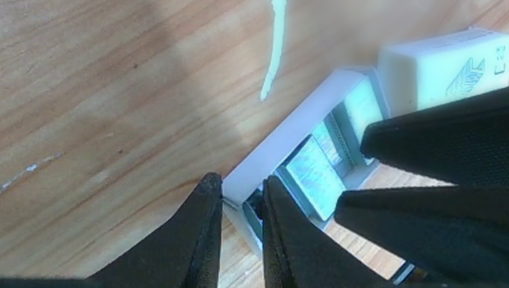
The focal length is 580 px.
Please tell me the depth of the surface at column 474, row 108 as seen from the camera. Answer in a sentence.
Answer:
That's 0.129m.
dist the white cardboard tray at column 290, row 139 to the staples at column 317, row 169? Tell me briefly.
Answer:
Best guess: 0.012m.
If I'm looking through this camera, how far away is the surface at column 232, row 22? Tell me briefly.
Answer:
Looks like 0.148m.
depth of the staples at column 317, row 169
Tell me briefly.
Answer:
Approximately 0.162m.
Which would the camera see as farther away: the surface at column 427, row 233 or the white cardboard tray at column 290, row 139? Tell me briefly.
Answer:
The white cardboard tray at column 290, row 139, I'd say.
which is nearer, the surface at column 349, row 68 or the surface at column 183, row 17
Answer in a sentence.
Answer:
The surface at column 183, row 17 is nearer.
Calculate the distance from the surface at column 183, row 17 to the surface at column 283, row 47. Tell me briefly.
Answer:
Roughly 0.034m in a straight line.
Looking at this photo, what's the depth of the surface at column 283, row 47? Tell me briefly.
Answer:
Approximately 0.161m.
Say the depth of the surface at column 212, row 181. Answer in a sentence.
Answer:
It's 0.142m away.
